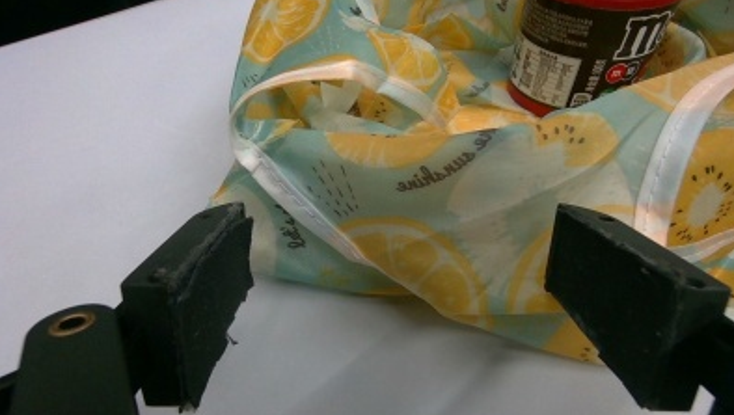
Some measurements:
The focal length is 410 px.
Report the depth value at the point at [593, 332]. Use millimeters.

83 millimeters

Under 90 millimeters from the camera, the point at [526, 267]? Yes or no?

no

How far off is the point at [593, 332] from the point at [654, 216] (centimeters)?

4.6 centimeters

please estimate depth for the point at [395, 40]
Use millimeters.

152 millimeters

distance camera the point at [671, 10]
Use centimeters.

17.3 centimeters

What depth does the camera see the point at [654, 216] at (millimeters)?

108 millimeters

